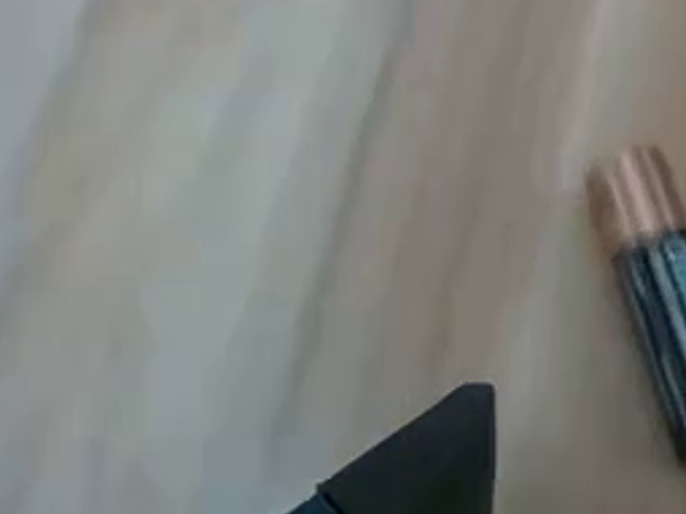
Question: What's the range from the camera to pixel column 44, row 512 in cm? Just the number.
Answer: 14.1

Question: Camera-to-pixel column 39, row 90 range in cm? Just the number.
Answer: 16.8

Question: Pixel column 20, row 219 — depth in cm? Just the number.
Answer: 15.9

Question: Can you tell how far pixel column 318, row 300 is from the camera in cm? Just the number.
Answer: 14.6

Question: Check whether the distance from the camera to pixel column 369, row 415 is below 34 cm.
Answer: yes

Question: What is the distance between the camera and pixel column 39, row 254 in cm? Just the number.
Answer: 15.6

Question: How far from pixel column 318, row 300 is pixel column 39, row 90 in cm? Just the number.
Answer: 6.3

